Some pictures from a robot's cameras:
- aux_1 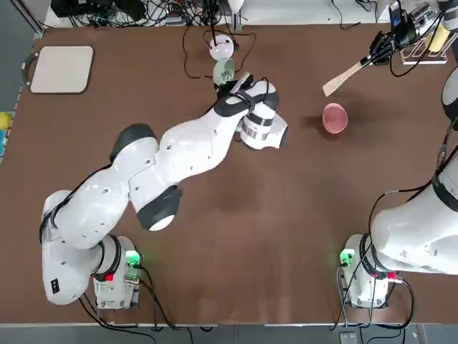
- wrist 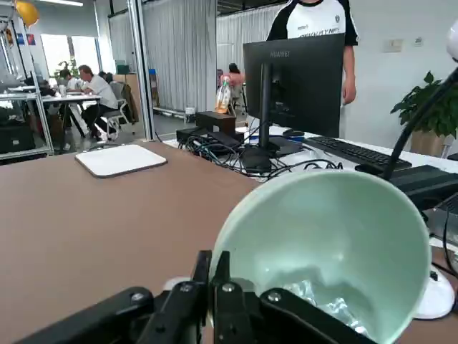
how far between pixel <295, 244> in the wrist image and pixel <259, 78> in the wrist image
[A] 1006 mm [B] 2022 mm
A

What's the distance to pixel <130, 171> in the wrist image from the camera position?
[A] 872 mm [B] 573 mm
A

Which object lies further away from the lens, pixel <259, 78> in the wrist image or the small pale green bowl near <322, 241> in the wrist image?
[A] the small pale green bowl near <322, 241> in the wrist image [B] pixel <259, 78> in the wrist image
B

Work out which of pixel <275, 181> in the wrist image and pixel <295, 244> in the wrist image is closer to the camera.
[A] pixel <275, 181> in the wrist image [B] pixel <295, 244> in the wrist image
A

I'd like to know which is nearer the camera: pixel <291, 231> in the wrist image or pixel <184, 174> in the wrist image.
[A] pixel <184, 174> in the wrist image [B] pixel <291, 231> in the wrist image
B

